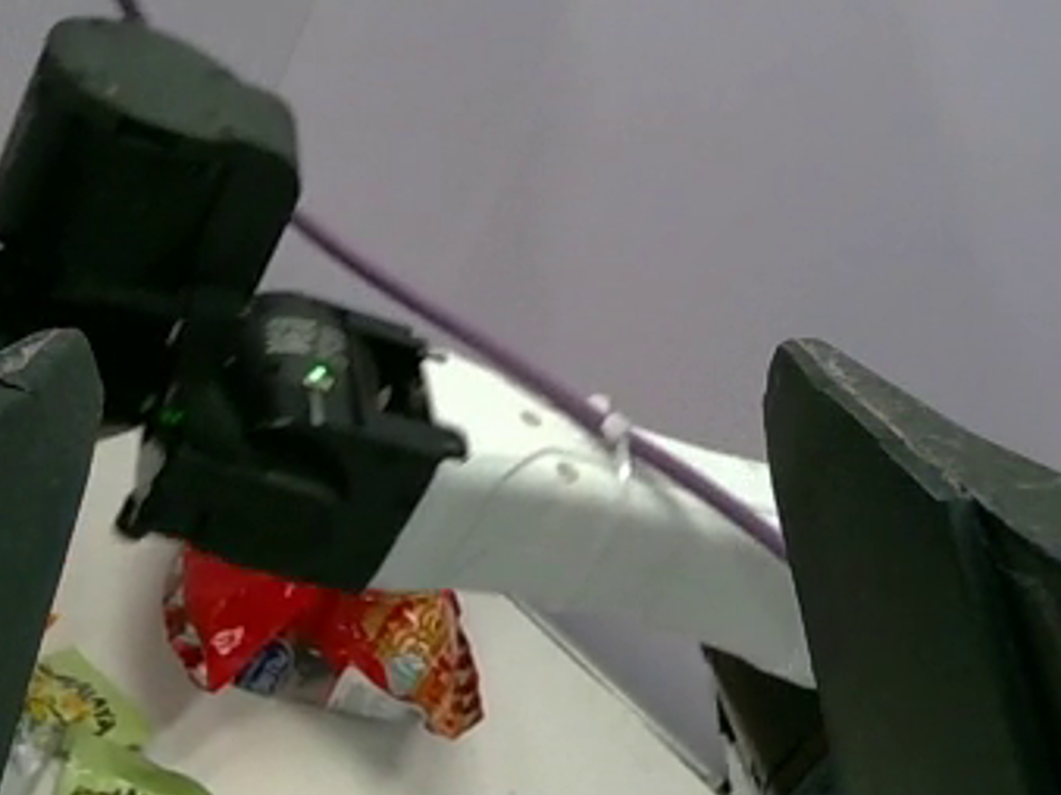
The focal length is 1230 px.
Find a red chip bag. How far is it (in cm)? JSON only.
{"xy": [355, 652], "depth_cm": 76.8}
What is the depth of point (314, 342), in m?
0.36
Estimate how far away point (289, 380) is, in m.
0.34
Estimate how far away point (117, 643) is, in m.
0.78
